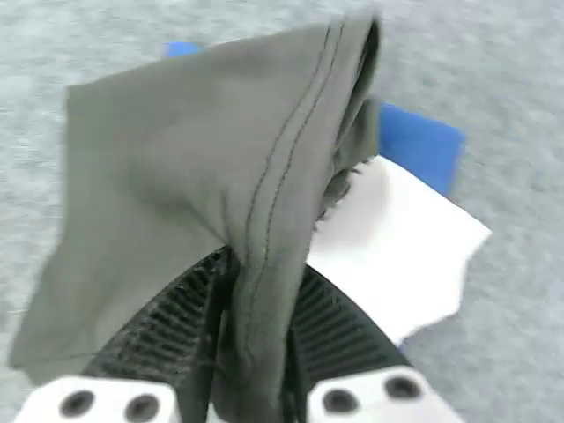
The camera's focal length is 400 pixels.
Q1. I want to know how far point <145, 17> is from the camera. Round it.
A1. 24 cm.

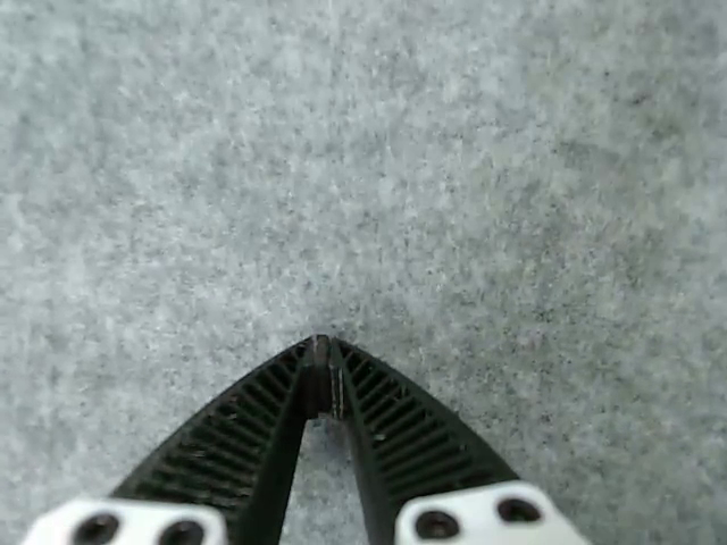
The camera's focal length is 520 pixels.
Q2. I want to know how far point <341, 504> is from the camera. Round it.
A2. 13 cm.

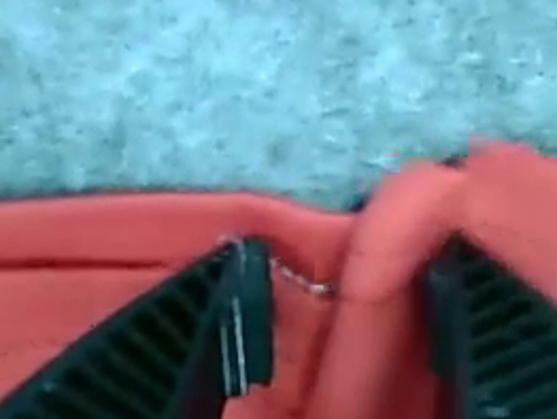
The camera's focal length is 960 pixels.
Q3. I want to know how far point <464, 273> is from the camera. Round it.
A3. 12 cm.

